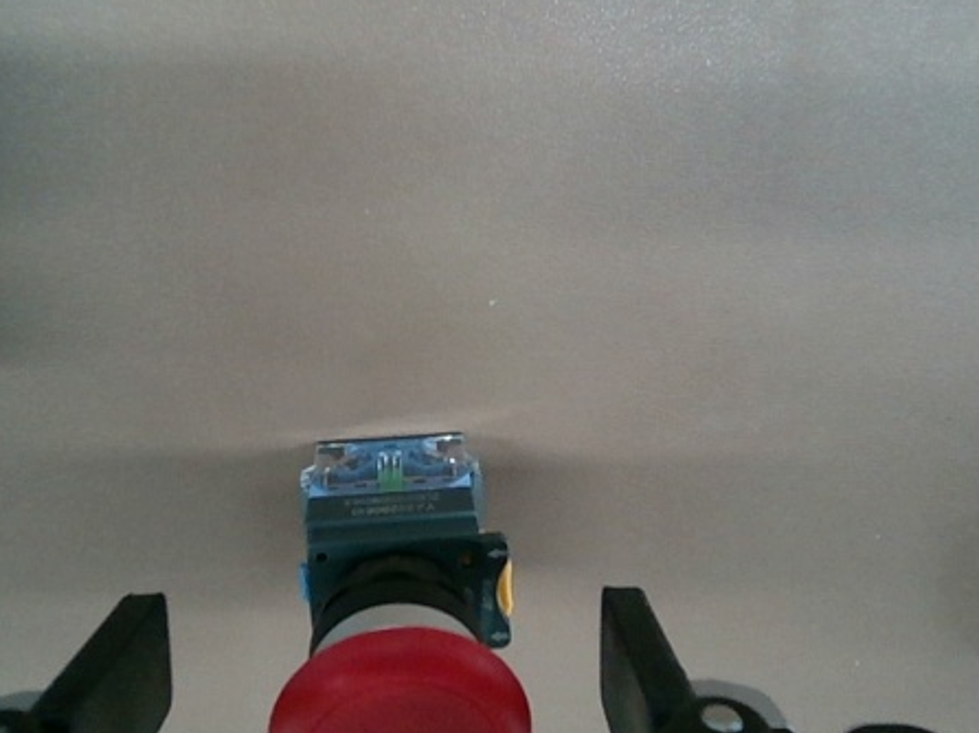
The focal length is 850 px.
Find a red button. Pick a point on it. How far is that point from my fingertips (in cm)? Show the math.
Where the fingertips would meet: at (388, 620), depth ≈ 16.4 cm
Red button: at (402, 723), depth ≈ 11.9 cm
Forward = object depth - fingertip depth = 11.9 - 16.4 = -4.5 cm
Right of the fingertips ≈ 0.5 cm
Down from the fingertips ≈ -0.3 cm
Distance = √(forward² + right² + down²) = √((-4.5)² + 0.5² + (-0.3)²) = 4.5 cm
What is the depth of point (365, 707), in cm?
11.7
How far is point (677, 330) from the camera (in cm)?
18.7
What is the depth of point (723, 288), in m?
0.185
